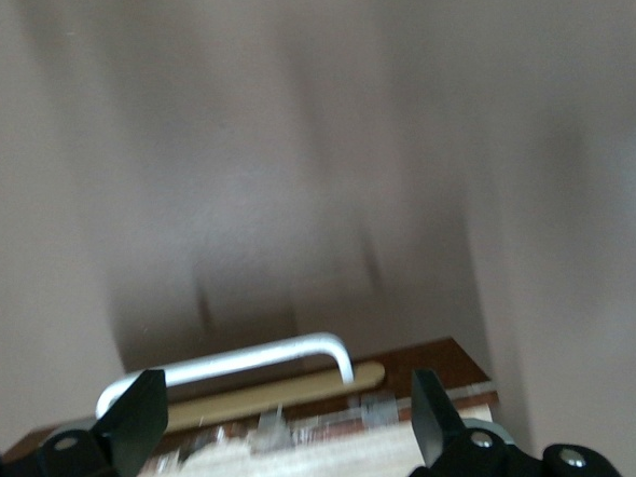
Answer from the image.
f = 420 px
Operator: In which direction and by how much should the end effector translate sideways to align with the white handle?
[a] 8.7 centimetres to the left
[b] 8.7 centimetres to the right
Robot: a
